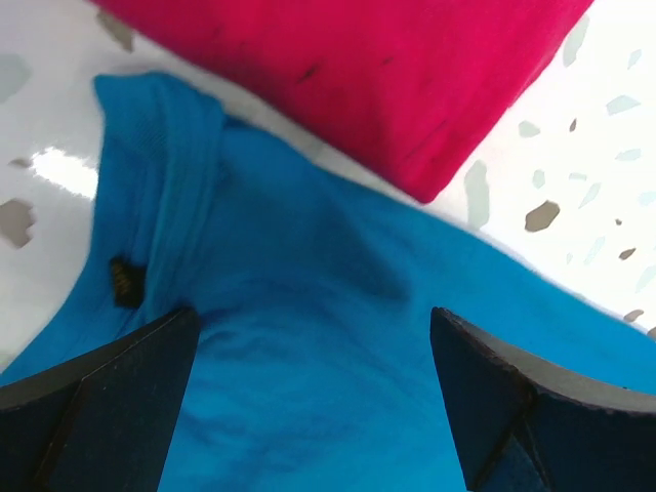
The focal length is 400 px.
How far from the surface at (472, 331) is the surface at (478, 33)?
0.085 metres
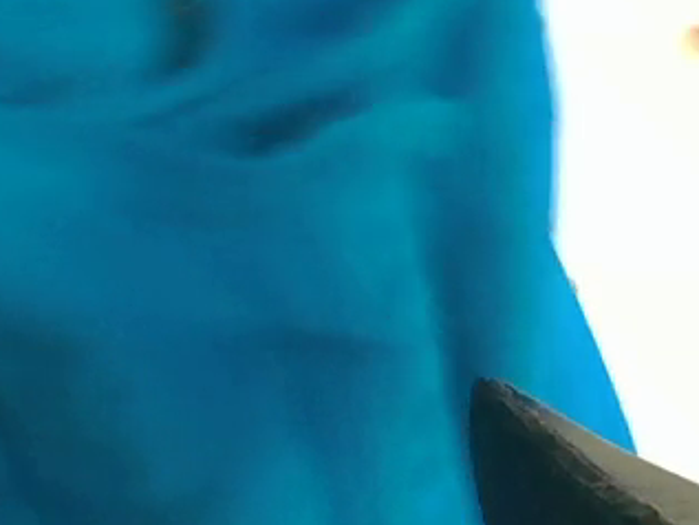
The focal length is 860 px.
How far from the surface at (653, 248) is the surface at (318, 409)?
0.112 metres
